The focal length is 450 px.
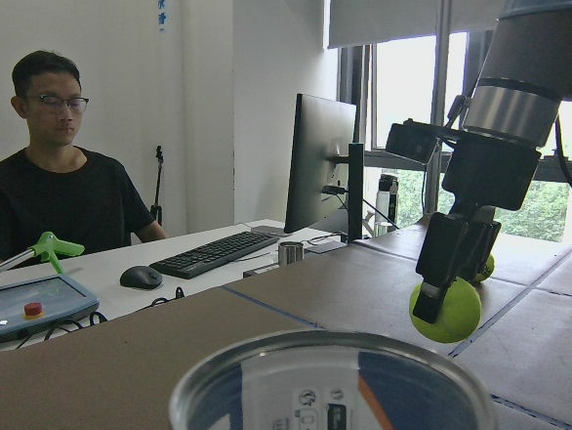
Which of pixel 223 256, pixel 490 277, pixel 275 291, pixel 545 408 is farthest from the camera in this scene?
pixel 223 256

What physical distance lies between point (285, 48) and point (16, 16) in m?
1.351

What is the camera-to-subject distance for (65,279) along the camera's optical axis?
1.021 m

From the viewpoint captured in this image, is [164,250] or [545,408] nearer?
[545,408]

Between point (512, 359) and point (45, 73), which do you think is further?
point (45, 73)

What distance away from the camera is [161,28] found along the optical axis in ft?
7.935

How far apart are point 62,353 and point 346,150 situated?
1001 mm

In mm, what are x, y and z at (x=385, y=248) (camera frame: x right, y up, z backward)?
(231, -79, -1058)

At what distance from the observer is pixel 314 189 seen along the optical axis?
114.9 centimetres

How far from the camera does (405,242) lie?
1.111m

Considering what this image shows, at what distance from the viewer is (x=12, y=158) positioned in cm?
135.5

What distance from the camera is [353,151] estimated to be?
1.215 meters

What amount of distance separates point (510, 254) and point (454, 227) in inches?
28.83

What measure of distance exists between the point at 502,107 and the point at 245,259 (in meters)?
0.996

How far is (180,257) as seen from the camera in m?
1.248

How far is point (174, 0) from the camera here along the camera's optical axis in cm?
240.7

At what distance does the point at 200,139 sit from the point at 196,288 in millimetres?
1594

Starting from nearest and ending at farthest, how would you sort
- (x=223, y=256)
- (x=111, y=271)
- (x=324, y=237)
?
1. (x=111, y=271)
2. (x=223, y=256)
3. (x=324, y=237)

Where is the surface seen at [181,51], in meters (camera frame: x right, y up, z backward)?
(-0.572, 0.892, -2.483)

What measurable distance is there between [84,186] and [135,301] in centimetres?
61.4

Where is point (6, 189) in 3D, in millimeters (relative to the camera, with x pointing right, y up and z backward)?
(-793, 73, -1292)

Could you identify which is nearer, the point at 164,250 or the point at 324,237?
the point at 164,250

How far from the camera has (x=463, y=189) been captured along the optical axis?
396 mm
